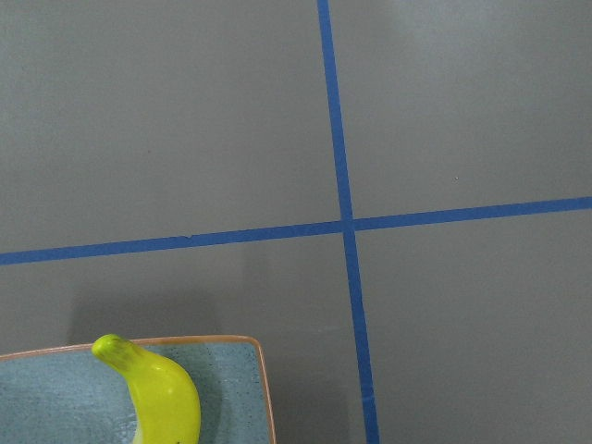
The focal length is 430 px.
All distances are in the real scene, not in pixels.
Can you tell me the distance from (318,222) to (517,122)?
194 mm

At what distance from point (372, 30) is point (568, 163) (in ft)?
0.68

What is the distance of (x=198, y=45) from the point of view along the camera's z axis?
39.3 cm

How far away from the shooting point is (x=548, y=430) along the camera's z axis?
0.33 m

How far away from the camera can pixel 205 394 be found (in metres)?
0.29

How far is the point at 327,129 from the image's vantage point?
0.38 meters

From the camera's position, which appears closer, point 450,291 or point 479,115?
point 450,291

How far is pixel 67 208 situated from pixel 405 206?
0.29 m

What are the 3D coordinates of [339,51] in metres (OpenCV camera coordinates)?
(0.039, -0.156, 0.388)

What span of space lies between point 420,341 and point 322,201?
14.0 cm

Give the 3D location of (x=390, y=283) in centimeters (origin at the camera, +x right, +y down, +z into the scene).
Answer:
(7.8, 4.9, 35.4)

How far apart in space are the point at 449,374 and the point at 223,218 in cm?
22.3

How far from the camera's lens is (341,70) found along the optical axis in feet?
1.26

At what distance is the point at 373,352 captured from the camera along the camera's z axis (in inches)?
13.60

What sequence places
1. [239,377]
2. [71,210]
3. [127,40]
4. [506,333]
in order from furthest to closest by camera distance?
[127,40]
[71,210]
[506,333]
[239,377]

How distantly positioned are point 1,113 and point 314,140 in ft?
0.93

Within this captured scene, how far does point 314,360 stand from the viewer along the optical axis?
0.34m

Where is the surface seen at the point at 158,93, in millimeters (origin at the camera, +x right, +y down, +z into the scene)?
(-124, -117, 386)

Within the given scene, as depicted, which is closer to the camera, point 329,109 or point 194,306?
point 194,306

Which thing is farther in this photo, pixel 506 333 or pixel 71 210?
pixel 71 210

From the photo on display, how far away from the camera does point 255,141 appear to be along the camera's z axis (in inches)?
14.83

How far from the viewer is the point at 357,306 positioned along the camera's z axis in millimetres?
352

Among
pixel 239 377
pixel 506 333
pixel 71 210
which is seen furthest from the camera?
pixel 71 210
